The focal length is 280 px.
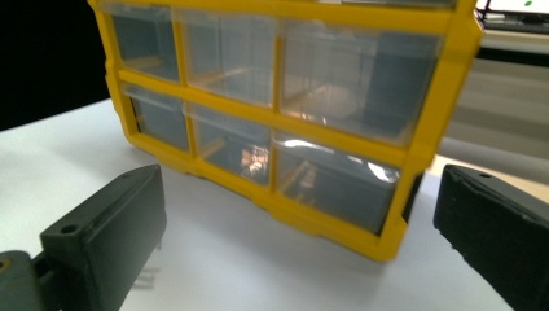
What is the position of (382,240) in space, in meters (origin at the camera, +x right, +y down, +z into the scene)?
(0.096, 0.075, 0.247)

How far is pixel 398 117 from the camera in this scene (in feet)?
0.676

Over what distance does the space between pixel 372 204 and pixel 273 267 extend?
0.350 feet

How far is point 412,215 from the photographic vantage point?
1.045 ft

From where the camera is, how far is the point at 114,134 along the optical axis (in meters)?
0.464

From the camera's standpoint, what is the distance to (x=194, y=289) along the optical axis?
0.775ft

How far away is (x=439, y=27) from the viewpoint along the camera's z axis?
16.2 cm

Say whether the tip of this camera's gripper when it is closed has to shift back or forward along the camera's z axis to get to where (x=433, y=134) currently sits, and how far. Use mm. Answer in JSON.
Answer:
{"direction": "forward", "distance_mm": 77}

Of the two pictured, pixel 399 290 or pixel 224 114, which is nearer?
pixel 399 290

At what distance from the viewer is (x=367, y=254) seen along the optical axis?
26.1cm

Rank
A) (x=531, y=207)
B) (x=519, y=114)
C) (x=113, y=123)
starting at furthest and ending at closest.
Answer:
1. (x=519, y=114)
2. (x=113, y=123)
3. (x=531, y=207)

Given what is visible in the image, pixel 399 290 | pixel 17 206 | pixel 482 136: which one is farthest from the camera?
pixel 482 136

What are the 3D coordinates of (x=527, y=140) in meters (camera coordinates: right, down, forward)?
(1.085, -0.061, 1.194)

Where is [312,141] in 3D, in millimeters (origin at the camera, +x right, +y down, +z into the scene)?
(34, -11, 244)

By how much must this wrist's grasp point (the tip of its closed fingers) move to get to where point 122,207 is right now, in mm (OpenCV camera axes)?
(-46, 6, -44)

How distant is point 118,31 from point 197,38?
0.136 meters

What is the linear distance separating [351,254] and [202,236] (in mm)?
149

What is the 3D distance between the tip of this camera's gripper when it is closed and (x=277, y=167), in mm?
183

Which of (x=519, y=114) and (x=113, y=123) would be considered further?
(x=519, y=114)

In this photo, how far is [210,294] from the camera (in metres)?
0.233

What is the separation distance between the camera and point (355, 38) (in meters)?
0.195

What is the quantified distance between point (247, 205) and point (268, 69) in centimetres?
15.6

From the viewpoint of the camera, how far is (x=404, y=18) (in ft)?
0.559

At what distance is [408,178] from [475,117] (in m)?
1.347

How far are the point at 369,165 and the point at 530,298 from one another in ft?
0.540

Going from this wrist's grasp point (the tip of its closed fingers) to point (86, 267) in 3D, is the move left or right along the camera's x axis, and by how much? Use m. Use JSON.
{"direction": "left", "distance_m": 0.048}

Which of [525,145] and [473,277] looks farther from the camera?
[525,145]
